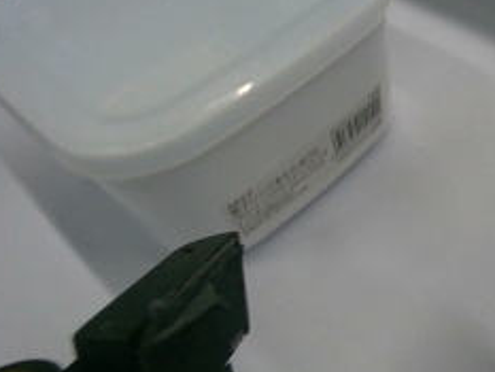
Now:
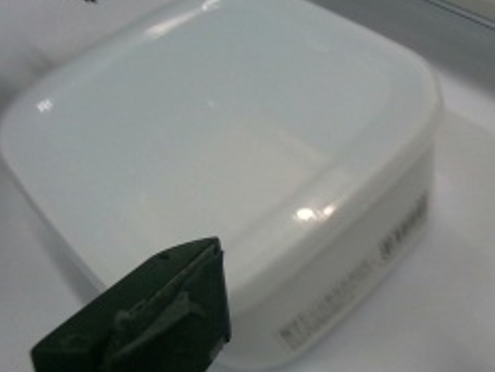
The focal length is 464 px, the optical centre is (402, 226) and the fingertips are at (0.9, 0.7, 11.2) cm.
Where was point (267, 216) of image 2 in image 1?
[206, 81]
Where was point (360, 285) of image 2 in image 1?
[312, 176]
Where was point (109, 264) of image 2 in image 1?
[66, 132]
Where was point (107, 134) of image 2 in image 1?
[62, 17]
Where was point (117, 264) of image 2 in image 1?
[75, 132]
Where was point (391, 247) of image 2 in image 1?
[344, 141]
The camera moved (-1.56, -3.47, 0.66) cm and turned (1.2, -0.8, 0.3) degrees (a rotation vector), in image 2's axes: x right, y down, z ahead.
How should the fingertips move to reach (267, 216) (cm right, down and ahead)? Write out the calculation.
Same point in image 1: (206, 81)
Lens distortion: small
Corrected for the turn = (206, 81) rotated by (-1.2, 0.8, -0.3) degrees = (214, 93)
Disparity in y = 93 - 216 = -123 px
Pixels from centre = 93 - 226 = -133 px
Depth = (focal length * move down - pixels from centre * move ahead) / disparity = (464 * (-3.47) - (-133) * 0.66) / (-123) = (-1610.08 - (-87.78)) / (-123) = -1522.3 / (-123) = 12.4 cm
Right of the camera = (x - centre x) * depth / focal length = (267 - 402) * 12.4 / 464 = -3.6 cm
Down from the camera = (y - centre y) * depth / focal length = (216 - 226) * 12.4 / 464 = -0.3 cm
Offset = (right, down, depth) - fingertips = (-3.6, -0.3, 12.4) - (0.9, 0.7, 11.2) = (-4.5, -1.0, 1.2) cm
Would closing now pinch that exact spot? maybe
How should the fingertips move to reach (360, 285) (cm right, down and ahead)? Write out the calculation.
Same point in image 1: (312, 176)
Lens distortion: small
Corrected for the turn = (312, 176) rotated by (-1.2, 0.8, -0.3) degrees = (319, 186)
Disparity in y = 186 - 285 = -99 px
Pixels from centre = 186 - 226 = -40 px
Depth = (focal length * move down - pixels from centre * move ahead) / disparity = (464 * (-3.47) - (-40) * 0.66) / (-99) = (-1610.08 - (-26.4)) / (-99) = -1583.68 / (-99) = 16.0 cm
Right of the camera = (x - centre x) * depth / focal length = (360 - 402) * 16.0 / 464 = -1.4 cm
Down from the camera = (y - centre y) * depth / focal length = (285 - 226) * 16.0 / 464 = 2.0 cm
Offset = (right, down, depth) - fingertips = (-1.4, 2.0, 16.0) - (0.9, 0.7, 11.2) = (-2.3, 1.3, 4.8) cm
Would closing now pinch that exact spot? no
